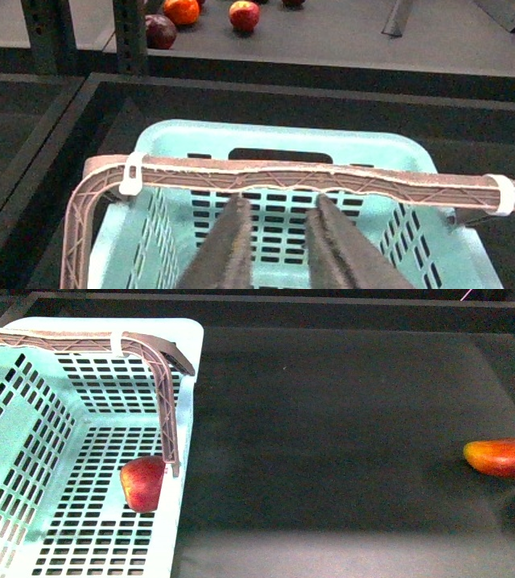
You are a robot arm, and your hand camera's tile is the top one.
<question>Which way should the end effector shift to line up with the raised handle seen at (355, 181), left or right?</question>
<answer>Right</answer>
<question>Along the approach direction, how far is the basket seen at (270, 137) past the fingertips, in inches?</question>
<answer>Approx. 13 in</answer>
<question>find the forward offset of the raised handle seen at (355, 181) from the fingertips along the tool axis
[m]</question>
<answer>Approx. 0.13 m</answer>
